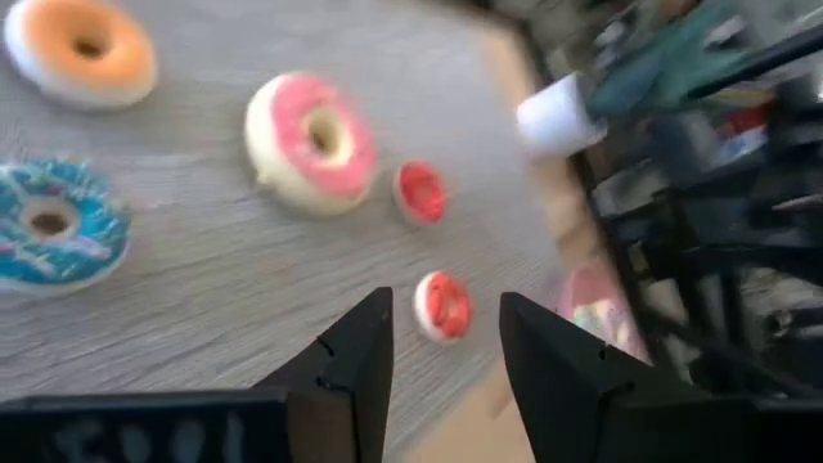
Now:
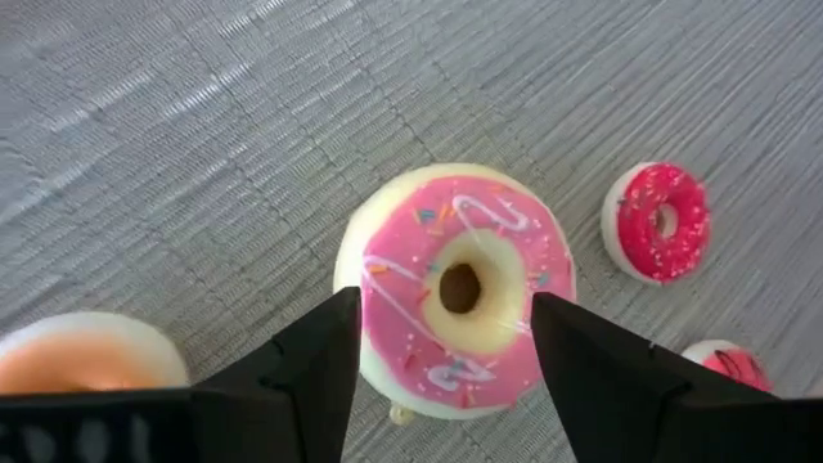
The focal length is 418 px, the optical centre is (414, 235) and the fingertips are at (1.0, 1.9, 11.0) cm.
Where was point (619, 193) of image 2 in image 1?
[403, 164]
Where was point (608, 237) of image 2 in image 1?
[394, 183]
